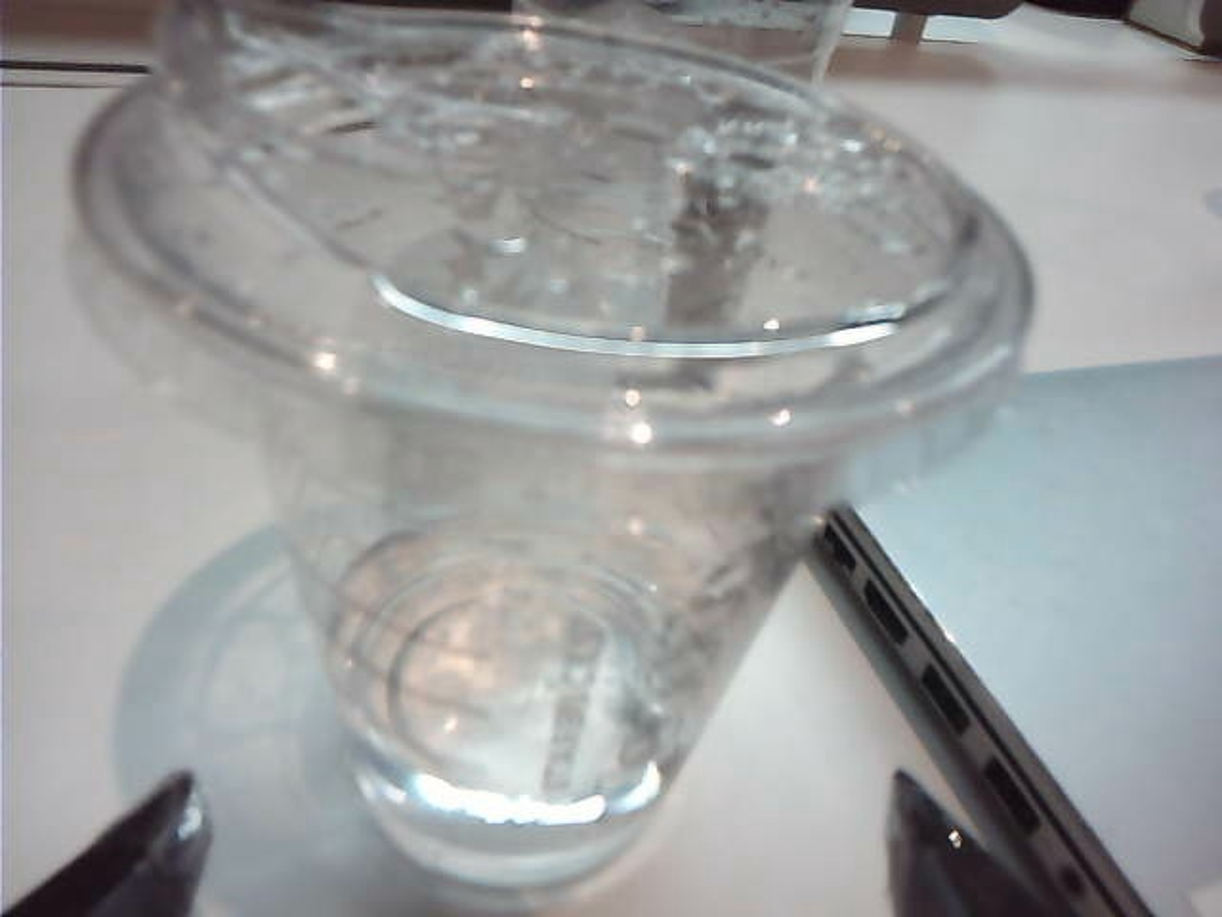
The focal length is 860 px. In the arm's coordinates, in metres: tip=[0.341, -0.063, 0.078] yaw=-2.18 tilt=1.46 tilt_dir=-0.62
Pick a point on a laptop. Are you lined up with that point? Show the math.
Laptop: pixel (1089, 575)
Going straight down, the gripper lands: below the image
Offset right in the image ≈ 0.114 m
Offset up in the image ≈ 0.087 m
Image right, in the arm's axes = (cos(yaw), sin(yaw)) = (cos(-2.18), sin(-2.18)) = (-0.572, -0.820)
Image up, in the arm's axes = (-sin(yaw), cos(yaw)) = (0.820, -0.572)
Move = offset right × image right + offset up × image up = 0.114 × (-0.572, -0.820) + 0.087 × (0.820, -0.572) = (0.006, -0.143) m
Goal = tip + move = (0.341, -0.063) + (0.006, -0.143) = (0.347, -0.206) m
Length of the move = √(0.006² + (-0.143)²) = 0.143 m
Lined up (within 0.02 m)? 0.143 ≥ 0.02, so no
